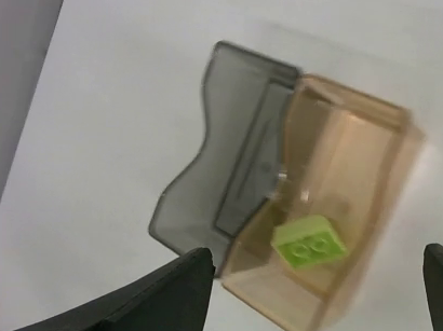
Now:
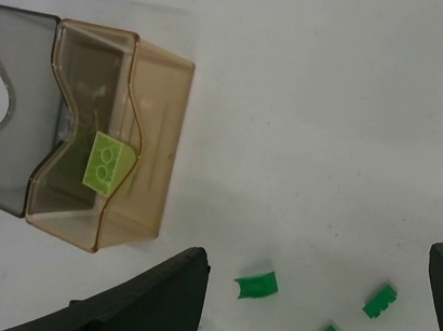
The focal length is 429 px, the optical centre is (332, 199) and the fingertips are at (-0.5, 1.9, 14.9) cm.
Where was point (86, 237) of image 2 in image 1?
[293, 319]
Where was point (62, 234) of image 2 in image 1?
[252, 302]
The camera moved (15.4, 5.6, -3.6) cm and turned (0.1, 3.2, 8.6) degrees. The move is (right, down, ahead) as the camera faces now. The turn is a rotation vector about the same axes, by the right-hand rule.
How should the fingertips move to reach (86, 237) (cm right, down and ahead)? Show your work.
In image 1: (293, 319)
Lens distortion: small
Corrected for the turn = (293, 319) rotated by (-0.1, -3.2, -8.6) degrees = (287, 327)
Disparity in x = 287 - 86 = 201 px
Pixels from centre = 287 - 332 = -45 px
Depth = (focal length * move right - pixels from centre * move ahead) / disparity = (429 * 15.4 - (-45) * (-3.6)) / 201 = (6606.6 - 162) / 201 = 6444.6 / 201 = 32.1 cm
Right of the camera: about -18.6 cm
Down from the camera: about 2.9 cm
From the fingertips = (right, down, depth) - fingertips = (-18.6, 2.9, 32.1) - (-0.5, 1.9, 14.9) = (-18.1, 1.0, 17.2) cm
Is that point where the fingertips would close? no
